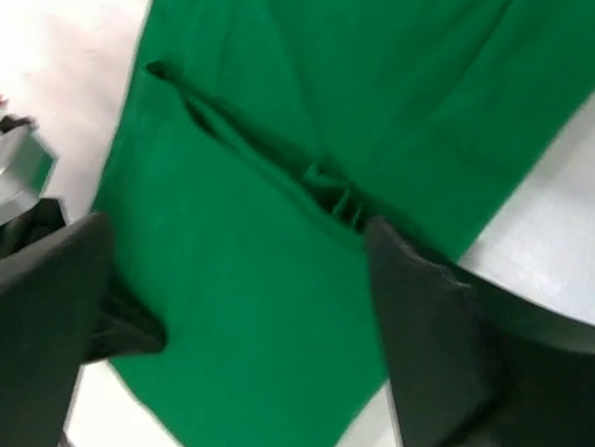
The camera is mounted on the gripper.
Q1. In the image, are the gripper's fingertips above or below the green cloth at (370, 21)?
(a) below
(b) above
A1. (a)

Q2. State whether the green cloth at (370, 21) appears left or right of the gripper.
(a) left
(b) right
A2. (b)

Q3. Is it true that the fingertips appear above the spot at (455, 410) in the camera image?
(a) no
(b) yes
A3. (b)

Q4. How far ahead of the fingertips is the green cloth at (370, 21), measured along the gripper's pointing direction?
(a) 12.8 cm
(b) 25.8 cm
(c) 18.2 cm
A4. (a)

